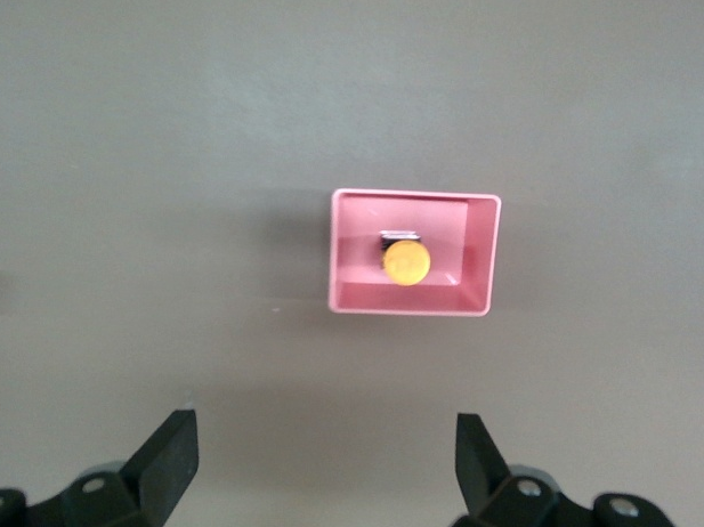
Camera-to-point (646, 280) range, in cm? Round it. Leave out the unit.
47

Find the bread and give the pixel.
not found

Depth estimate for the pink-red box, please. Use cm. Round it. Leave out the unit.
46

